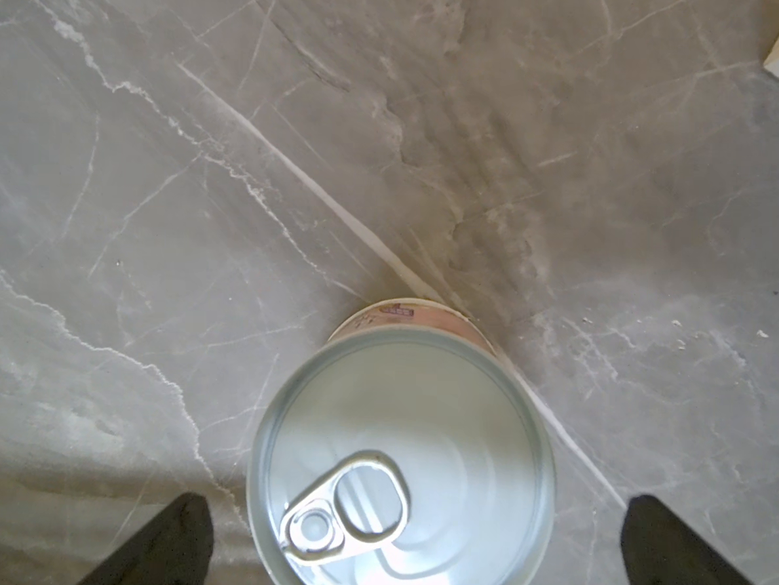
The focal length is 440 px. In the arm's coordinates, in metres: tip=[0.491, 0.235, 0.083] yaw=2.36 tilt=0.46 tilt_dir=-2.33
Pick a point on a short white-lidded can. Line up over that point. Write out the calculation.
Short white-lidded can: at (401, 475)
Going straight down, the gripper lands at: (410, 483)
Gap right in the image: about -0.002 m
Gap up in the image: about 0.002 m
Image right, in the arm's axes = (cos(yaw), sin(yaw)) = (cos(2.36), sin(2.36)) = (-0.710, 0.704)
Image up, in the arm's axes = (-sin(yaw), cos(yaw)) = (-0.704, -0.710)
Move = gap right * image right + gap up * image up = -0.002 * (-0.710, 0.704) + 0.002 * (-0.704, -0.710) = (0.000, -0.003) m
New position = tip + move = (0.491, 0.235) + (0.000, -0.003) = (0.491, 0.232) m
Length of the move = sqrt(0.000^2 + (-0.003)^2) = 0.003 m
Already lined up (within 0.02 m)? 0.003 < 0.02, so yes
